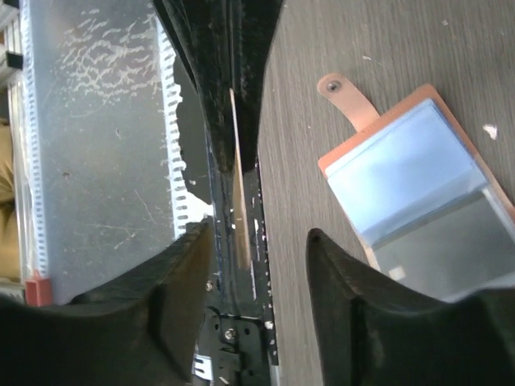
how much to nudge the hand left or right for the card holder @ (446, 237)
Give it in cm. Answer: 12.4 cm to the right
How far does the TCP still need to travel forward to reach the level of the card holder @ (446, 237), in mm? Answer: 45 mm
